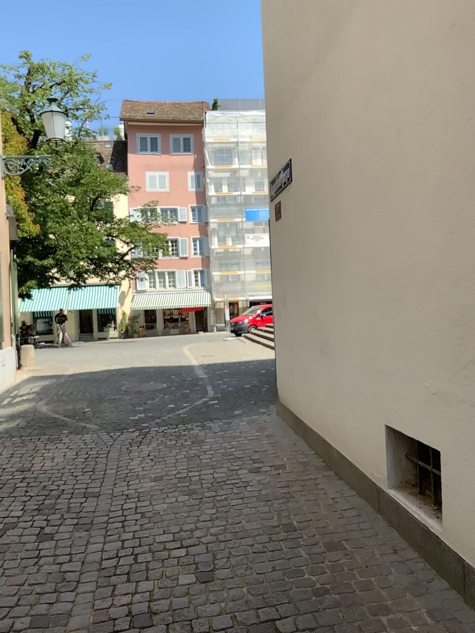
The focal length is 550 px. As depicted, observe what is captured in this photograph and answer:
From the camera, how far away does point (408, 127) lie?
2.68 m

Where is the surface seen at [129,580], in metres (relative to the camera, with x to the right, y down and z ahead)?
(-0.54, 1.32, 2.74)

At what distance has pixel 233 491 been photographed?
3812mm

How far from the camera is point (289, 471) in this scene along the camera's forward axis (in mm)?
4146

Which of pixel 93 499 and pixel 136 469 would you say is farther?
pixel 136 469

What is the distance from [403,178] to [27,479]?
3.52 meters

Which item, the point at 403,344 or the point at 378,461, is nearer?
the point at 403,344

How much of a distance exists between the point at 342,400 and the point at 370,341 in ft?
2.39

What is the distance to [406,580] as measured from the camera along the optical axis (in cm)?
254

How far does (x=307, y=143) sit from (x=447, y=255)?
94.7 inches

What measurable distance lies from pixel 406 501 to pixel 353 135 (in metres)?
2.19

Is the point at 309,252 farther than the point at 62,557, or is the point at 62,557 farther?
the point at 309,252

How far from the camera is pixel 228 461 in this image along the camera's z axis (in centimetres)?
448

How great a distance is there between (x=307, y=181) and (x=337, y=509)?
2596 millimetres

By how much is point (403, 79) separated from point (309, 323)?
7.76 ft

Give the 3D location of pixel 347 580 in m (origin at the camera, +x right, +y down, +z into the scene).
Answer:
(0.52, 1.25, 2.58)

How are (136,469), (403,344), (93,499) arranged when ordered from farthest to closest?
(136,469)
(93,499)
(403,344)

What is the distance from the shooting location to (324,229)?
4.13m

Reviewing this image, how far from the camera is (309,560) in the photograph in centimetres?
280

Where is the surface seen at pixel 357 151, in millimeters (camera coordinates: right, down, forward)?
(743, -1020, 3356)

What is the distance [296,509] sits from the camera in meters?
3.44

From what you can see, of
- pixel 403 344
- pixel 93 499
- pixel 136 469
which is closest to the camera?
pixel 403 344

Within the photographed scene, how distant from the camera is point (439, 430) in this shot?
2530 millimetres
